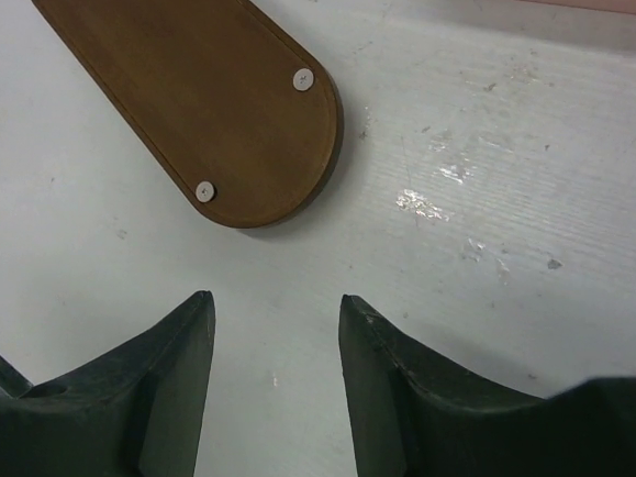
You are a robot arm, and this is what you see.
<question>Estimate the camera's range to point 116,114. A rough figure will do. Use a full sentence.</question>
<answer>Point 116,114 has a depth from the camera of 326 millimetres.</answer>
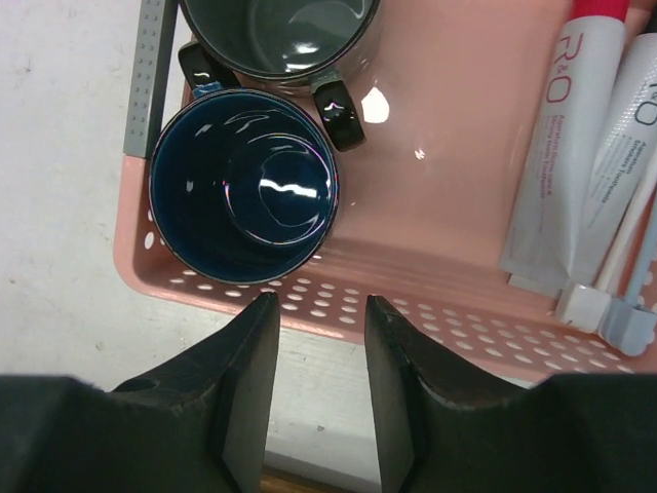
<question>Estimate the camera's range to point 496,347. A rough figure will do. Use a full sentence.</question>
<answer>Point 496,347 has a depth from the camera of 227 millimetres.</answer>
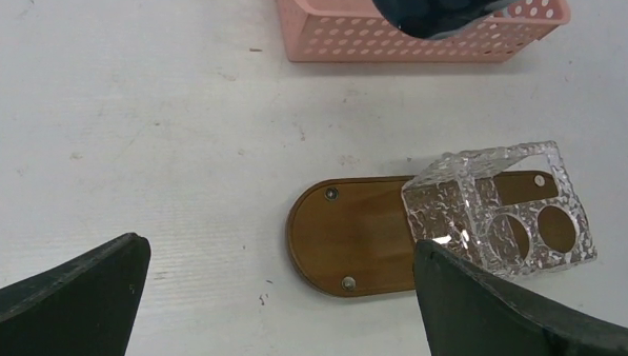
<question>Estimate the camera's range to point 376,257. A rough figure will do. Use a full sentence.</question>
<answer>Point 376,257 has a depth from the camera of 381 millimetres.</answer>
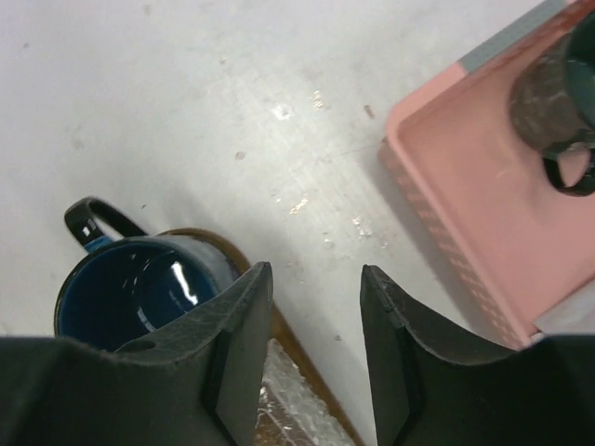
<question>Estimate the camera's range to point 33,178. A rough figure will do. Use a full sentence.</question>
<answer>Point 33,178 has a depth from the camera of 329 millimetres.</answer>
